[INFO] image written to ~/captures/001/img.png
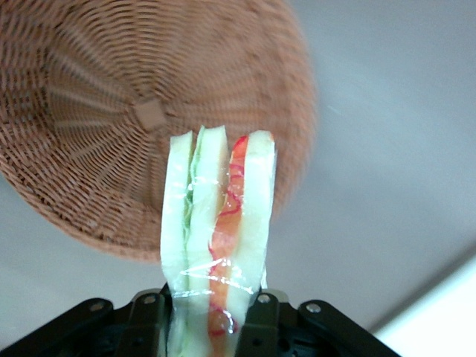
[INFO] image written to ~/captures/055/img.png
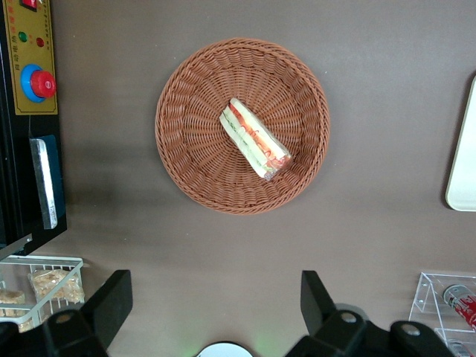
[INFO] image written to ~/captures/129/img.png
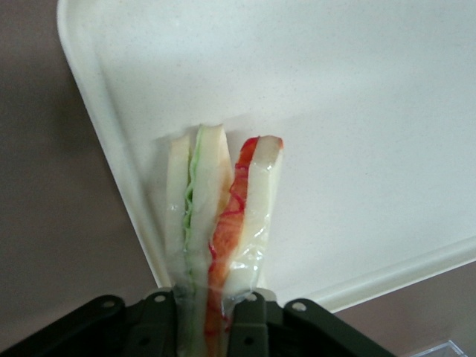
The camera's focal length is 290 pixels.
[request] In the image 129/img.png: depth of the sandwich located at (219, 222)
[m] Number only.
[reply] 0.125
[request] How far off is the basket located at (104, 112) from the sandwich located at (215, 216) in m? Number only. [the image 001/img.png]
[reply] 0.219
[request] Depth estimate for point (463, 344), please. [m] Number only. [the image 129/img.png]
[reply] 0.375
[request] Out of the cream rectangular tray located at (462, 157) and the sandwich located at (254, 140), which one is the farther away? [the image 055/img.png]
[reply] cream rectangular tray
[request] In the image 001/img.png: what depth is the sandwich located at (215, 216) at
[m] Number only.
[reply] 0.122
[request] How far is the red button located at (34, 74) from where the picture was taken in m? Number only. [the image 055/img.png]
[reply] 0.451
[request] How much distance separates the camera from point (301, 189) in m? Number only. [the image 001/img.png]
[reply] 0.319
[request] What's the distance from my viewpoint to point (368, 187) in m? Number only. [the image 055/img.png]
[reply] 0.557
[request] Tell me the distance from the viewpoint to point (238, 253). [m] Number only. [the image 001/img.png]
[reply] 0.116
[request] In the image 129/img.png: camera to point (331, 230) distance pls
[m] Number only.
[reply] 0.229
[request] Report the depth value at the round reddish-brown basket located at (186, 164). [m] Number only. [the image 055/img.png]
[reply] 0.534
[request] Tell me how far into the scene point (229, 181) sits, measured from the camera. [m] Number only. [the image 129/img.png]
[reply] 0.139
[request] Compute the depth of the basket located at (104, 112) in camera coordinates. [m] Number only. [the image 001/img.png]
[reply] 0.283
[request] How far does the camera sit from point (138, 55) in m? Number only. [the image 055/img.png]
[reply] 0.507
